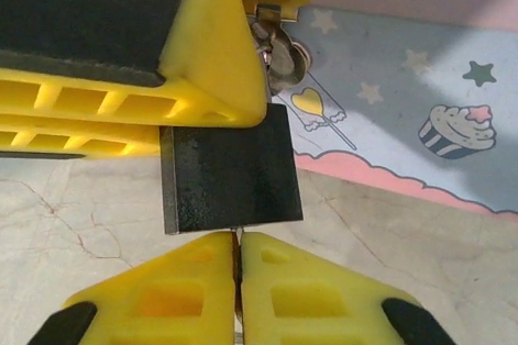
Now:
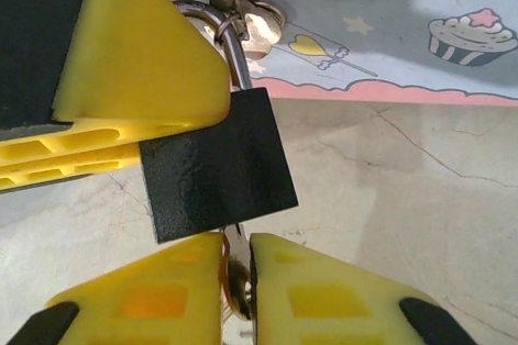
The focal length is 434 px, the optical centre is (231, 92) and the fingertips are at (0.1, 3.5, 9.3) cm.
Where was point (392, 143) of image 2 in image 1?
[334, 228]
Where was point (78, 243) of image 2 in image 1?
out of view
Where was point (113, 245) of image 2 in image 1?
[31, 270]
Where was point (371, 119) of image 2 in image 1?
[320, 203]
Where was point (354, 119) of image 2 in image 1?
[306, 200]
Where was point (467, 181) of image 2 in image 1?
[389, 271]
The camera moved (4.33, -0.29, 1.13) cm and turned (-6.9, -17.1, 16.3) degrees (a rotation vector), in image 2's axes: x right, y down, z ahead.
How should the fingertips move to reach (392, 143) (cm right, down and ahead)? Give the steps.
Match in image 1: (334, 228)
Lens distortion: small
With the camera's turn undone = (334, 228) rotated by (6.9, 17.1, -16.3) degrees = (512, 130)
Disparity in x = 512 - 392 = 120 px
Pixels from centre = 512 - 231 = 281 px
Depth = (focal length * move right - pixels from centre * move ahead) / disparity = (434 * 4.33 - 281 * 1.13) / 120 = (1879.22 - 317.53) / 120 = 1561.69 / 120 = 13.0 cm
Right of the camera = (x - centre x) * depth / focal length = (392 - 231) * 13.0 / 434 = 4.8 cm
Down from the camera = (y - centre y) * depth / focal length = (143 - 92) * 13.0 / 434 = 1.5 cm
Offset = (right, down, depth) - fingertips = (4.8, 1.5, 13.0) - (0.1, 3.5, 9.3) = (4.7, -2.0, 3.7) cm
Is that point where the fingertips would close? no
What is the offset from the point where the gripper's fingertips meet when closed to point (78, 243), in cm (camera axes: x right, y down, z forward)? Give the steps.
Match in image 1: out of view, so can't triangulate
Depth by eye ~ 19.2 cm
Right of the camera = (x - centre x) * depth / focal length = (78 - 231) * 19.2 / 434 = -6.8 cm
Down from the camera = (y - centre y) * depth / focal length = (243 - 92) * 19.2 / 434 = 6.7 cm
Offset = (right, down, depth) - fingertips = (-6.8, 6.7, 19.2) - (0.1, 3.5, 9.3) = (-6.9, 3.2, 9.9) cm
Is that point where the fingertips would close? no
